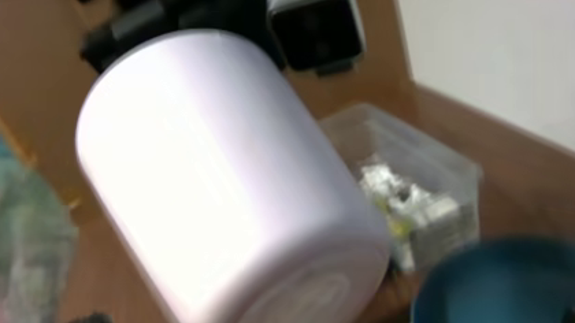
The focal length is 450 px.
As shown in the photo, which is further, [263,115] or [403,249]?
[403,249]

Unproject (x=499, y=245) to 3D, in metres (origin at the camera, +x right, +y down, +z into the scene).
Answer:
(0.224, 0.089, 0.446)

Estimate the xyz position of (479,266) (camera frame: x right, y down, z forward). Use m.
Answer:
(0.205, 0.112, 0.451)

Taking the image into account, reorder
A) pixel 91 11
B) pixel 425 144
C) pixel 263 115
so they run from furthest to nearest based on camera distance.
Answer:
pixel 91 11 → pixel 425 144 → pixel 263 115

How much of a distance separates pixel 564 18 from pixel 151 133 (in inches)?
23.06

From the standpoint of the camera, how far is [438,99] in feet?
2.978

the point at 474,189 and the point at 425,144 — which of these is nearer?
the point at 474,189

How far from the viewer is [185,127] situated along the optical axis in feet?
0.428

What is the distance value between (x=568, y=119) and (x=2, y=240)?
3.545 ft

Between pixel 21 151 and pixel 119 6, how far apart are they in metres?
0.743

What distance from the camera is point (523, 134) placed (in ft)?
2.254

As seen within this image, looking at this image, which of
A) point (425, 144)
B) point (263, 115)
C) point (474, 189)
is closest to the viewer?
point (263, 115)

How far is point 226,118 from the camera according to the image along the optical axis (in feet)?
0.430

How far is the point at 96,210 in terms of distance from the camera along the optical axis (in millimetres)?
962

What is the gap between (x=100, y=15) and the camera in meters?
0.839

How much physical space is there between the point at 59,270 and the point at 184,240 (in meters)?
1.044

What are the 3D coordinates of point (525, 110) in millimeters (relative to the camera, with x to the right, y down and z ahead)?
(375, -81, 674)

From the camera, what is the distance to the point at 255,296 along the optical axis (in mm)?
109

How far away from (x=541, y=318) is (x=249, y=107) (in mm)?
410

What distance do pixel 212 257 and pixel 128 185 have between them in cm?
3.8

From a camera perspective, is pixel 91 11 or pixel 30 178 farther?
pixel 30 178

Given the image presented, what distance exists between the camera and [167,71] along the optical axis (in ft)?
0.465

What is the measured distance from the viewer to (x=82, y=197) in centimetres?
94.9
